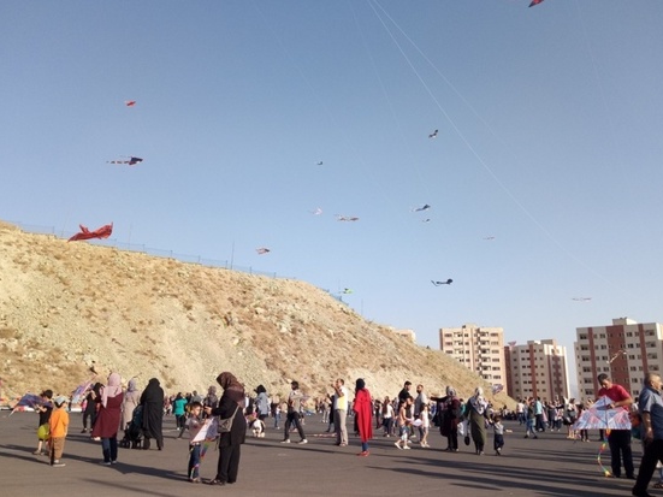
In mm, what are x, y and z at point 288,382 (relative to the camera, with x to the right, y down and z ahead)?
(-4174, 12874, 53545)

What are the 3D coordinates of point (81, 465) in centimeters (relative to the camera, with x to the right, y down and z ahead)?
(-497, 431, 1104)

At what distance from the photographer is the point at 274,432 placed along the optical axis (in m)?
24.0

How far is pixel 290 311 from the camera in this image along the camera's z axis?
66.7 meters

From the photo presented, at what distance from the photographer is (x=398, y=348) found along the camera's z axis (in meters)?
73.7

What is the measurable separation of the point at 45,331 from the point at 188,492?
42.6m

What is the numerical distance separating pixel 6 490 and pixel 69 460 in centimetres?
404

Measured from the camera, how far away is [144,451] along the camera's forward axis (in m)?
14.0

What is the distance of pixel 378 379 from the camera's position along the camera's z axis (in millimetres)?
61201

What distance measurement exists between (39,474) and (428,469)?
727 cm

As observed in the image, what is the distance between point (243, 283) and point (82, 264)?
18885 mm

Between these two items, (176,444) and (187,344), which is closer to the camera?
(176,444)

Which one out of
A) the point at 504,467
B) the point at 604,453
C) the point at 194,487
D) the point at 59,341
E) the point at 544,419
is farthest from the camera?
the point at 59,341

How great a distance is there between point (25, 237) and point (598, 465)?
2285 inches

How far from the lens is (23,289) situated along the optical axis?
160ft

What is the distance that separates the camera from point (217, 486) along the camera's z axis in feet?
28.6

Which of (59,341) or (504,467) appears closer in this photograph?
(504,467)

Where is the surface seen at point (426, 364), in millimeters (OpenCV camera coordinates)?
(12542, 15269, 73475)

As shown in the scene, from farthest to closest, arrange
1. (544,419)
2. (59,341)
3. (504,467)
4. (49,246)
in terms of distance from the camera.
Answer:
(49,246) > (59,341) > (544,419) > (504,467)

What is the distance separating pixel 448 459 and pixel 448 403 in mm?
2511

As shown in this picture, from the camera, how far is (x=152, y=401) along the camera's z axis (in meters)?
14.3

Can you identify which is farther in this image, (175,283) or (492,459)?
(175,283)

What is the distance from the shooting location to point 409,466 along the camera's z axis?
39.2ft
